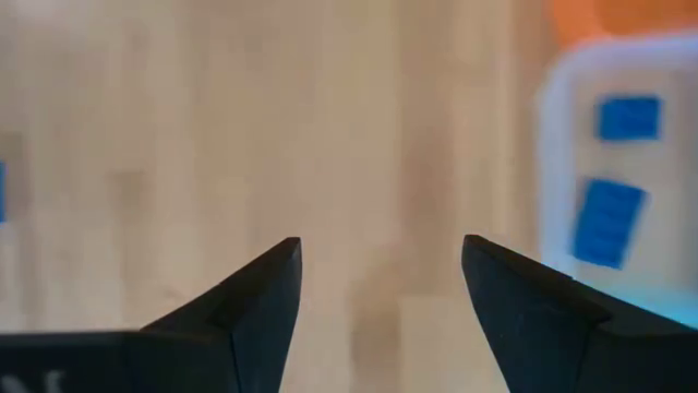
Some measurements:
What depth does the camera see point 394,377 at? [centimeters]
32.5 cm.

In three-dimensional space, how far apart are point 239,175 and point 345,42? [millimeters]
153 mm.

